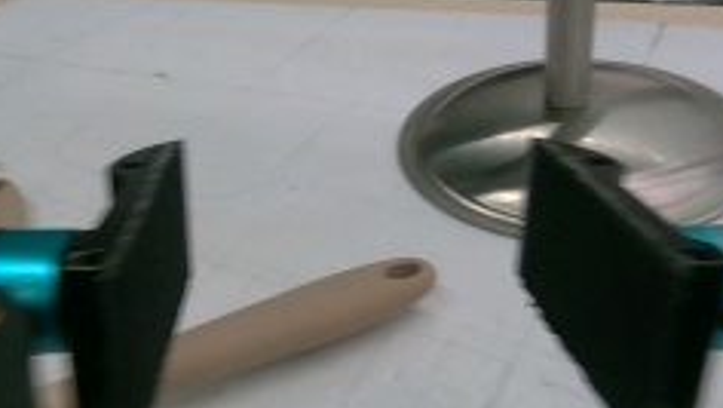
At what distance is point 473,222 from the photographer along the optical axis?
0.264 m

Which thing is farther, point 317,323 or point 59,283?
point 317,323

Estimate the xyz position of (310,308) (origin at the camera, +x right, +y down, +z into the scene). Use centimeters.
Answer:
(-1.6, 3.2, 21.1)

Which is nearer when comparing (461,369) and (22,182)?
(461,369)

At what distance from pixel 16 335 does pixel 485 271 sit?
7.81 inches

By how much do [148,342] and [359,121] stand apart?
26.8cm

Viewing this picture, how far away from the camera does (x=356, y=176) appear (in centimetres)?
30.0

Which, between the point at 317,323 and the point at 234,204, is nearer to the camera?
the point at 317,323

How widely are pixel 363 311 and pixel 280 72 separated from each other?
22.6 cm

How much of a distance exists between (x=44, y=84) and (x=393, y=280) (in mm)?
338

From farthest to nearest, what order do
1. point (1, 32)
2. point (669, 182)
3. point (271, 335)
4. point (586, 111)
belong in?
1. point (1, 32)
2. point (586, 111)
3. point (669, 182)
4. point (271, 335)

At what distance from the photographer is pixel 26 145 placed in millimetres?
369

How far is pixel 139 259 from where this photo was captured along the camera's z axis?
3.06 inches

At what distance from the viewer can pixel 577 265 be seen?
9.2 centimetres

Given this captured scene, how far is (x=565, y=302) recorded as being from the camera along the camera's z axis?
95 millimetres

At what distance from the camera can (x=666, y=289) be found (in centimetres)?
7.4

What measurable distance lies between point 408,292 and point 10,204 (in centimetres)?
19.4

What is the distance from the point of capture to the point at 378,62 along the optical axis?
0.393 metres

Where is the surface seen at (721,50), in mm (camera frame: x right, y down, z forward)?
(180, -78, 351)

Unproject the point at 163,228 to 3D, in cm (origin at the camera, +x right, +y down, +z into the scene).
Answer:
(-2.7, 0.3, 8.7)

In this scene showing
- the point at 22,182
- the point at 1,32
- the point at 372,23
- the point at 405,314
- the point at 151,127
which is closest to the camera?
the point at 405,314

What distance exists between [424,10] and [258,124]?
160 mm

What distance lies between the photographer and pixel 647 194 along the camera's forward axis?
0.256 metres
